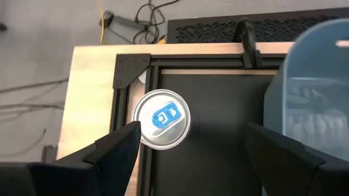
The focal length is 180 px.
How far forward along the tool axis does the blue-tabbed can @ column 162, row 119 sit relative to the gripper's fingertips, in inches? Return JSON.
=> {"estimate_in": 1.8}
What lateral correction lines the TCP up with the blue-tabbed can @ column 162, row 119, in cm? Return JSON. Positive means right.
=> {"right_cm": -2.3}
